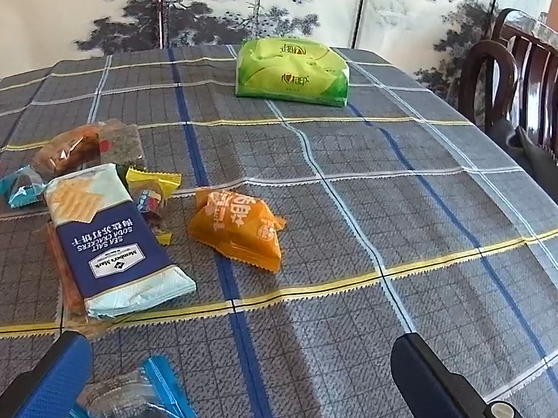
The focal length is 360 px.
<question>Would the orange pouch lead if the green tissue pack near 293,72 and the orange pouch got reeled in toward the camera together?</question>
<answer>yes</answer>
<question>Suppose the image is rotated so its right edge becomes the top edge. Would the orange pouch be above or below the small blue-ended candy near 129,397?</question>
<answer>above</answer>
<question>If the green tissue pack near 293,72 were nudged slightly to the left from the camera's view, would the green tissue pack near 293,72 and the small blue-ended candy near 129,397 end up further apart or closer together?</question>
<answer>closer together</answer>
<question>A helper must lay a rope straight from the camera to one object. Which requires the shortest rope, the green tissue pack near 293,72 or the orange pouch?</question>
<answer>the orange pouch</answer>
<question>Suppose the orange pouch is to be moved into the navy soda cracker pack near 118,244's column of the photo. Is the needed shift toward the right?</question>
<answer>no</answer>
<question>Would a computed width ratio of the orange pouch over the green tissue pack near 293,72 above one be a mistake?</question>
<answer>yes</answer>
